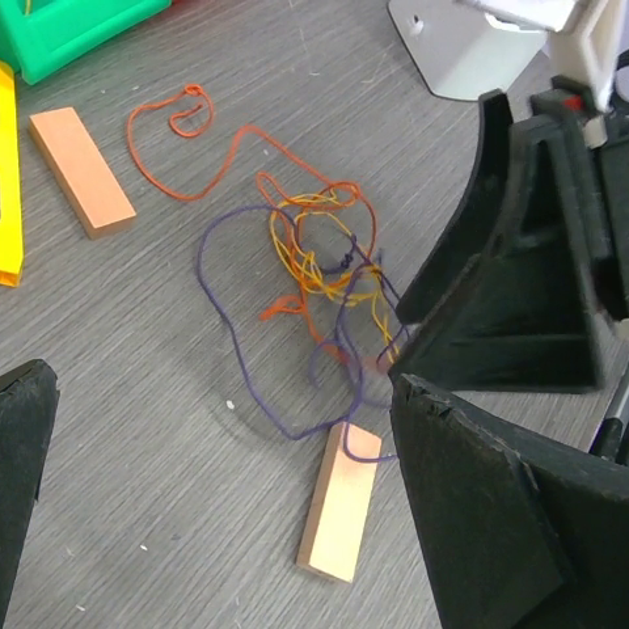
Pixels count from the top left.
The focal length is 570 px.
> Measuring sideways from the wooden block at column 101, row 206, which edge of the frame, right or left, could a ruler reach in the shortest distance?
left
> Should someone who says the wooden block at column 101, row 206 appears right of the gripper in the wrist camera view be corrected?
yes
